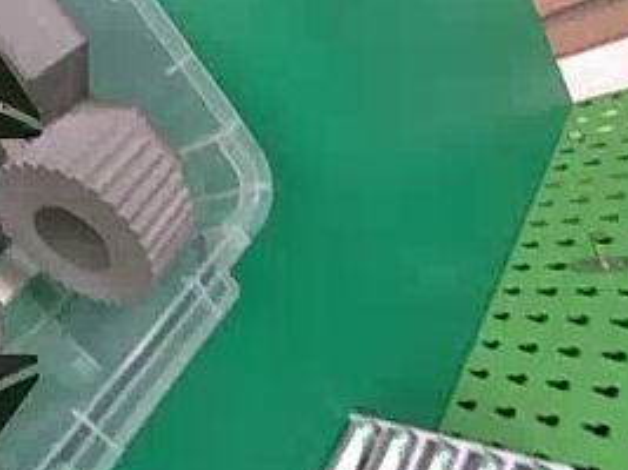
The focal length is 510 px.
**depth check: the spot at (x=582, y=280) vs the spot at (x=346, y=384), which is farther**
The spot at (x=582, y=280)

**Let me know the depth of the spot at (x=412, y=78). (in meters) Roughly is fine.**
0.71 metres

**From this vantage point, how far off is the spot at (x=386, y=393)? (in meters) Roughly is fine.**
0.61 metres

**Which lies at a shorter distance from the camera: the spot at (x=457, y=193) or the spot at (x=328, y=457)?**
The spot at (x=328, y=457)

